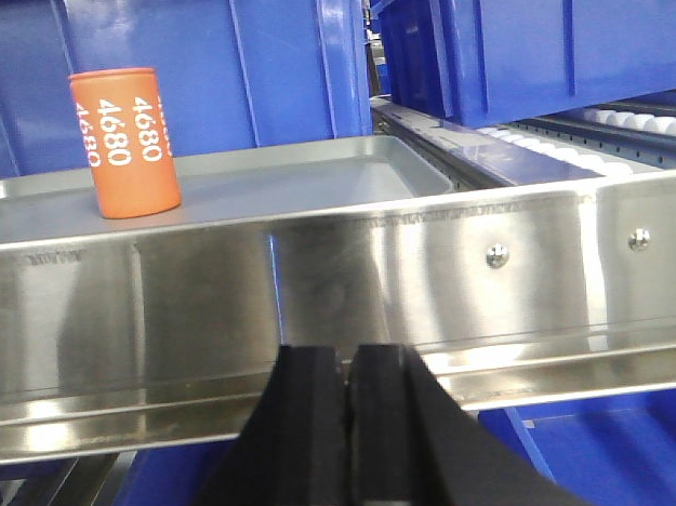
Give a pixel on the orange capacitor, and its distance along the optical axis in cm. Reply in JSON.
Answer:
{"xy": [126, 142], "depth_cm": 29.6}

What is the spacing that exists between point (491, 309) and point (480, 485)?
15.8cm

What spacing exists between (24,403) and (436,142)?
0.876 ft

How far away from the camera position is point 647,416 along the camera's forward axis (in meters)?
0.918

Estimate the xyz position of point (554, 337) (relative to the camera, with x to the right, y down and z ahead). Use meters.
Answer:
(0.089, 0.035, 0.223)

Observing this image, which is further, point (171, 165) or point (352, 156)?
point (352, 156)

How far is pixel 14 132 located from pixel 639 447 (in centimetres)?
95.7

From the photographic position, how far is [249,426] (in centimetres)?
8.7

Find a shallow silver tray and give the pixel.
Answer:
(319, 176)

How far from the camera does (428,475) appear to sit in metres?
0.073

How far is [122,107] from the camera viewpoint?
0.290m

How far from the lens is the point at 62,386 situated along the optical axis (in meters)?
0.224

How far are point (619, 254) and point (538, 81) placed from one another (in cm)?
44.0

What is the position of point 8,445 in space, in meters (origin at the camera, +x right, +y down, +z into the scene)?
(-0.137, 0.080, 0.227)

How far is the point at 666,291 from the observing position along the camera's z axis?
218mm

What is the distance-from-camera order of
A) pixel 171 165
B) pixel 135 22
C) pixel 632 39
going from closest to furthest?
pixel 171 165 → pixel 135 22 → pixel 632 39

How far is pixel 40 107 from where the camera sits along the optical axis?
1.445ft

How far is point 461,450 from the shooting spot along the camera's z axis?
7.5cm

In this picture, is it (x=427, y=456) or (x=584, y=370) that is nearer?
(x=427, y=456)
